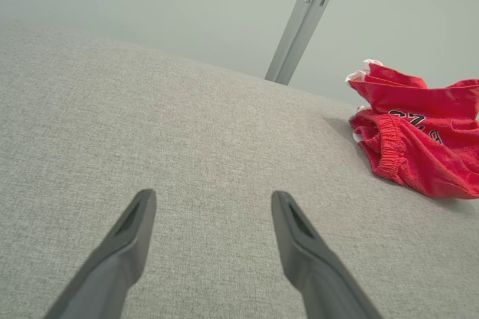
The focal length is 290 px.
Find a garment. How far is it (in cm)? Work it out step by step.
Position in the image: (434, 151)
Edges: (420, 191), (439, 89)
Apparent size = sqrt((439 - 420)^2 + (191 - 89)^2) = 104 px
Actual size: about 11.0 cm
Depth = focal length * actual size / apparent size = 290 * 11.0 / 104 = 30.7 cm
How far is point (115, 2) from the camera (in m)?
0.648
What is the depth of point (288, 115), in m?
0.355
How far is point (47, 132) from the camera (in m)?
0.219
